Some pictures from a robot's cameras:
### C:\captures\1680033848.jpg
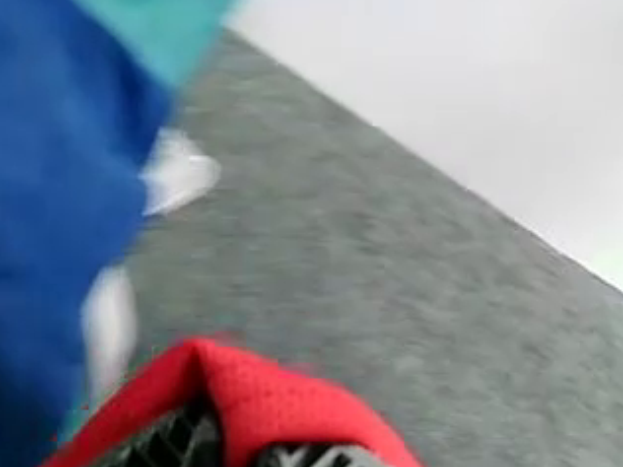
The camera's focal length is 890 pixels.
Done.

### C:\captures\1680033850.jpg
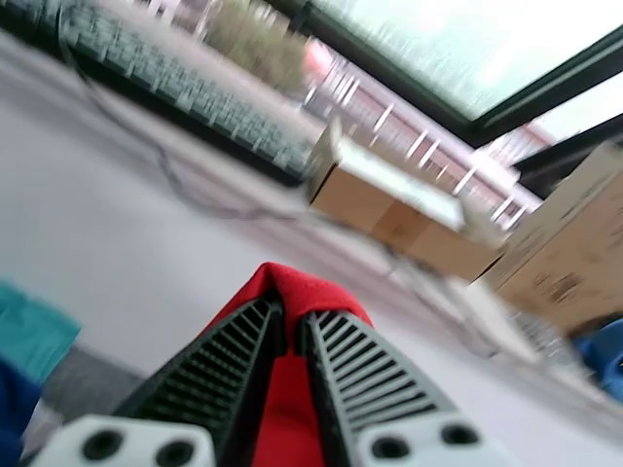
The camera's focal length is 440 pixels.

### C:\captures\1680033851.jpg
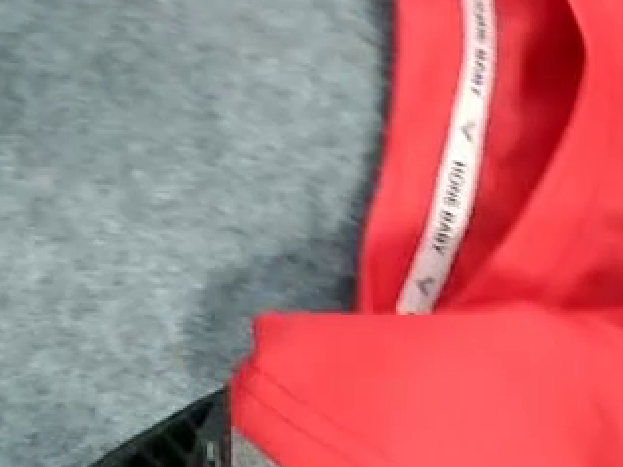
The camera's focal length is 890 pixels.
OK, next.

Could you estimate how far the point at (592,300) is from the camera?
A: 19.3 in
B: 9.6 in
B
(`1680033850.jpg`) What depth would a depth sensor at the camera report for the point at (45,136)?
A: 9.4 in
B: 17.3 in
B
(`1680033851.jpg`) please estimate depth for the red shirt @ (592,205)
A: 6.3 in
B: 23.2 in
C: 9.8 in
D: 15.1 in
C
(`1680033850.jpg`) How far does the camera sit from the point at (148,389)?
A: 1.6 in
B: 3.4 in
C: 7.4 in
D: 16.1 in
B
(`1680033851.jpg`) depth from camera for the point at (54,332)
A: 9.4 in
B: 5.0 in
A
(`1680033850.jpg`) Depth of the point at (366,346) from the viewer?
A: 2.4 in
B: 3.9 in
B
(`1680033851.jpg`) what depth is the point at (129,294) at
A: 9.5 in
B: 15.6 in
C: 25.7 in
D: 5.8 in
A
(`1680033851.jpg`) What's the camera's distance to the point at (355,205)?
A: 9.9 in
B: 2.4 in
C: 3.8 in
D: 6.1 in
A
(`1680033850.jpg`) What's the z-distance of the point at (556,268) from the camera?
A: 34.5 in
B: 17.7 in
B
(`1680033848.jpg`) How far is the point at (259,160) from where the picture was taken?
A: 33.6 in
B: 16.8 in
B
